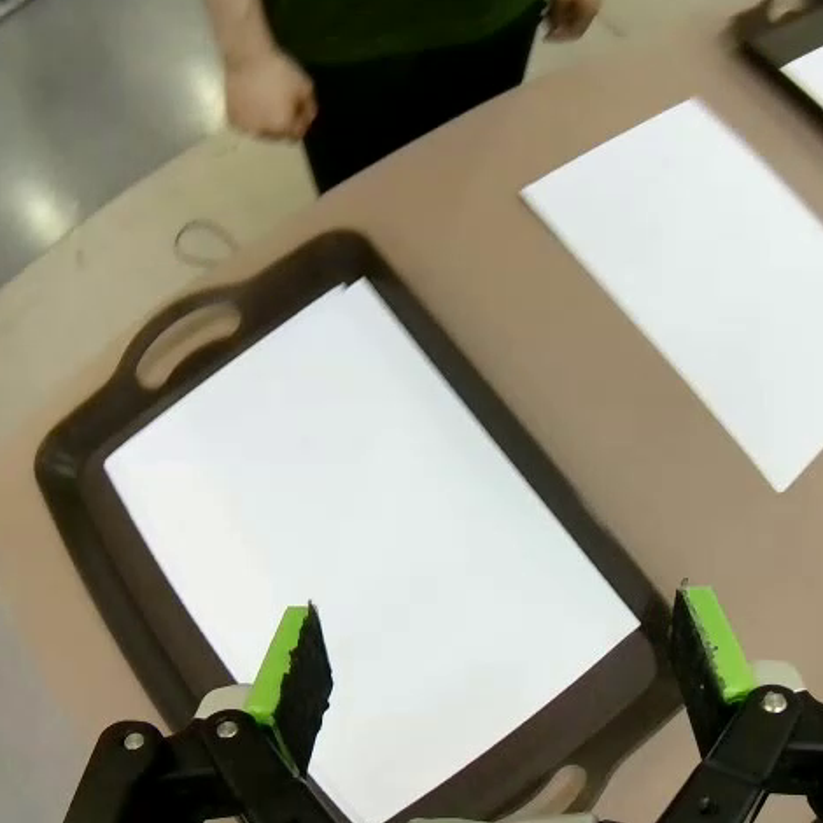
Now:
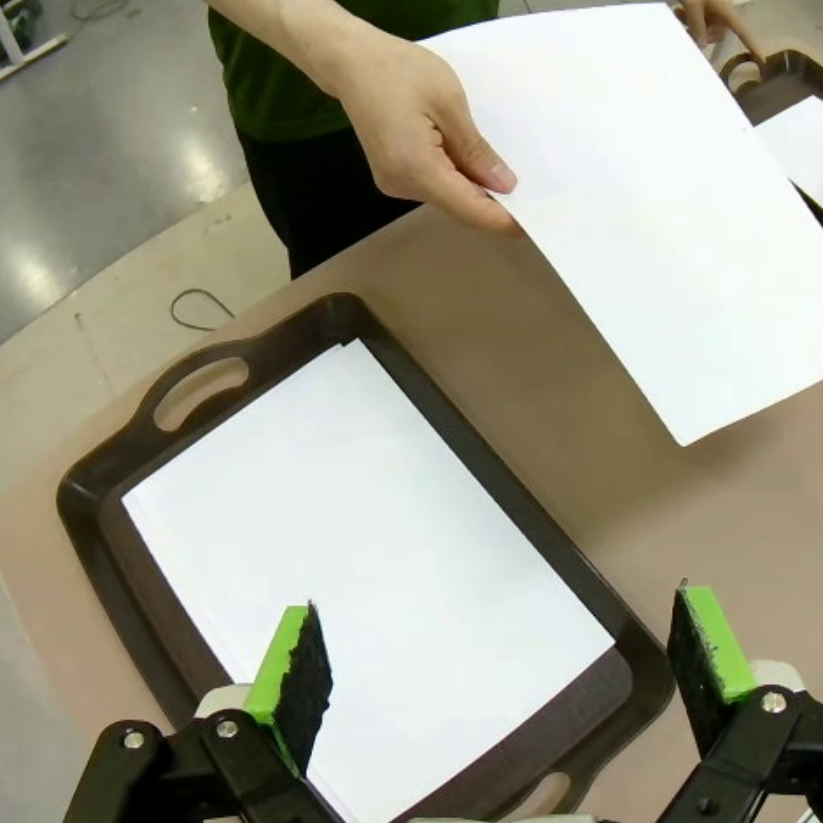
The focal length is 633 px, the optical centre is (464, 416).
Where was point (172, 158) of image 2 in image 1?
[178, 87]
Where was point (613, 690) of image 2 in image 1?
[635, 677]
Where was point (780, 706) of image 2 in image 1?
on the gripper
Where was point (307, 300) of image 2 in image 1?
[305, 237]
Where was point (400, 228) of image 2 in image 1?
[406, 159]
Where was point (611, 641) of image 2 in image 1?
[636, 623]
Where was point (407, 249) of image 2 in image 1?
[416, 180]
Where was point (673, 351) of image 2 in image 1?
[723, 309]
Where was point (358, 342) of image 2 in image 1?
[363, 281]
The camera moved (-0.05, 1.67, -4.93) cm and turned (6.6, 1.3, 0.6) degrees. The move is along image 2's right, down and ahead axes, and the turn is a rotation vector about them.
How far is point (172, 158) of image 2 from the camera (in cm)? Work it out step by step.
In image 1: (178, 87)
Lens distortion: too large to triangulate
Depth by eye ≈ 169.5 cm
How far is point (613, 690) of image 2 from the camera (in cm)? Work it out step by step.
In image 1: (635, 677)
Lens distortion: too large to triangulate
Depth by eye ≈ 39.4 cm
